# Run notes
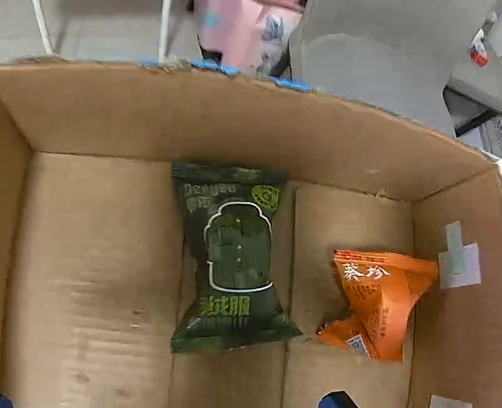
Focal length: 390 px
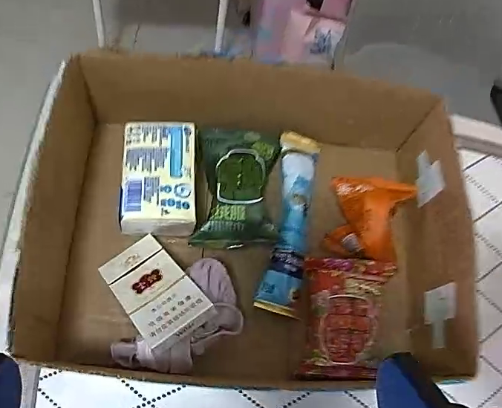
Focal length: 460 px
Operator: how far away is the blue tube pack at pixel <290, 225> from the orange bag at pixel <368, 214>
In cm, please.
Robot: 7.0 cm.
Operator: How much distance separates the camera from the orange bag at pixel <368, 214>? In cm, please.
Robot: 39.0 cm.
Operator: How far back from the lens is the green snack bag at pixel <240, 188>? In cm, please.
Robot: 39.2 cm.
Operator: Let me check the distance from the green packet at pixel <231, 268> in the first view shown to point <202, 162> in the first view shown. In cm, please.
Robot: 8.8 cm.
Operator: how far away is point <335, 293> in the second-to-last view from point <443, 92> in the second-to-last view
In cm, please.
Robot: 78.9 cm.
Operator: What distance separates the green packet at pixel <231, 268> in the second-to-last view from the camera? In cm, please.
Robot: 22.6 cm.
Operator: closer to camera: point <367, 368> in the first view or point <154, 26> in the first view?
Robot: Point <367, 368> in the first view.
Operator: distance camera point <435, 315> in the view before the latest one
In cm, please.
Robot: 27.8 cm.
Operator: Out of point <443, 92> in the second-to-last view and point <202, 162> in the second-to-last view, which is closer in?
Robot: Point <202, 162> in the second-to-last view.
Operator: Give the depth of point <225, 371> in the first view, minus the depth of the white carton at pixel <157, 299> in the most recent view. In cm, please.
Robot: -9.2 cm.
